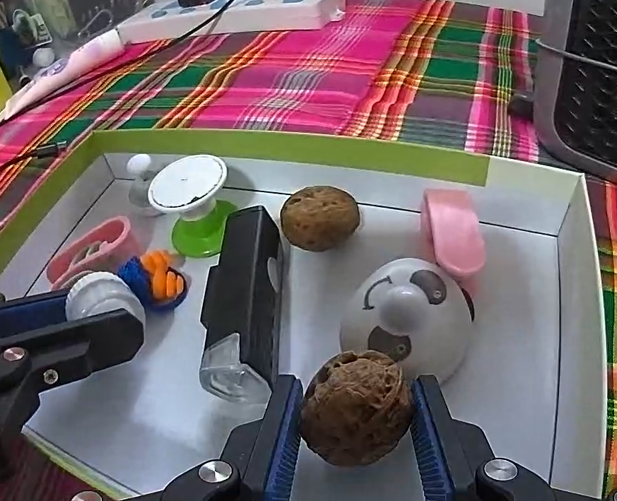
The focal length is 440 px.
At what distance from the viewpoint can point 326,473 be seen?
0.117 m

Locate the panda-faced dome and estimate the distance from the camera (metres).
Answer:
(408, 314), 0.125 metres

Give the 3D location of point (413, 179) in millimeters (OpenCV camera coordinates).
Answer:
(41, -29, 169)

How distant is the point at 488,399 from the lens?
12.3 cm

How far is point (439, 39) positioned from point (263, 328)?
0.967 ft

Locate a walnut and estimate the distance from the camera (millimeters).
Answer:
[355, 417], 99 millimeters

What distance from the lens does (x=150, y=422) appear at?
0.136 metres

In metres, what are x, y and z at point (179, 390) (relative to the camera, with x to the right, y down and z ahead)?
(-0.046, 0.048, 0.143)

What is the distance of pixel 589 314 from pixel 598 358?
0.058ft

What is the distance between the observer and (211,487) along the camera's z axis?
7.2 cm

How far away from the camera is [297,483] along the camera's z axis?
11.6 cm

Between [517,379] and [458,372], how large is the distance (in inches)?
0.80

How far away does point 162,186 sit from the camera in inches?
6.65

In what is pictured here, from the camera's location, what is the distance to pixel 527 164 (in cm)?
14.4

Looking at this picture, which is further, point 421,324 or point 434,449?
point 421,324

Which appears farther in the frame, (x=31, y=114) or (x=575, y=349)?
(x=31, y=114)

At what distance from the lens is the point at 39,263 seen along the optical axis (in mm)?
193

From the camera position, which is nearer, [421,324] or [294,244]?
[421,324]

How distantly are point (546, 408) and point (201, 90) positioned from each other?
292mm
